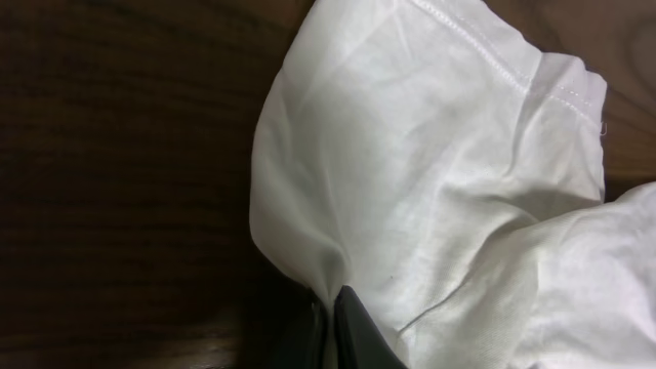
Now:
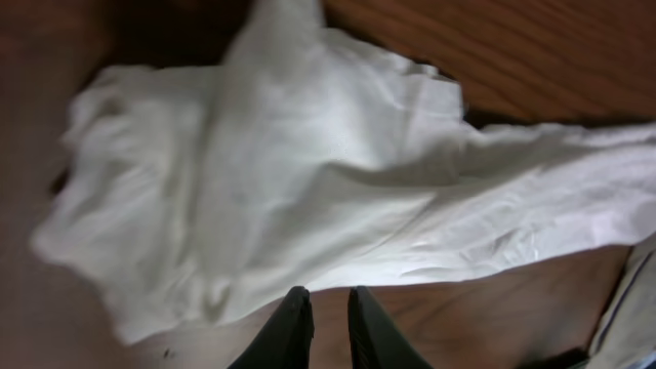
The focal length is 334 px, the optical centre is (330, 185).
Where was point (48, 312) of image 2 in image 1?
out of view
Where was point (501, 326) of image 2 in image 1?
out of view
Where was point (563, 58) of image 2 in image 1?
out of view
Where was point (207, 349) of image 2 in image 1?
out of view
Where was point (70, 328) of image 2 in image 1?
out of view
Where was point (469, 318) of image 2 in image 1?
out of view
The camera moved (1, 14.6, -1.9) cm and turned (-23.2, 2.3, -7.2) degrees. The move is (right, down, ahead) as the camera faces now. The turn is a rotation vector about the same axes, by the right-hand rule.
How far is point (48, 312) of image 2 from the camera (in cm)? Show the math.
Match in image 1: out of view, so can't triangulate
Depth by eye ≈ 17.5 cm
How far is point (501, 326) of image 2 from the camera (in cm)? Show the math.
Match in image 1: out of view, so can't triangulate
Depth by eye ≈ 42.3 cm
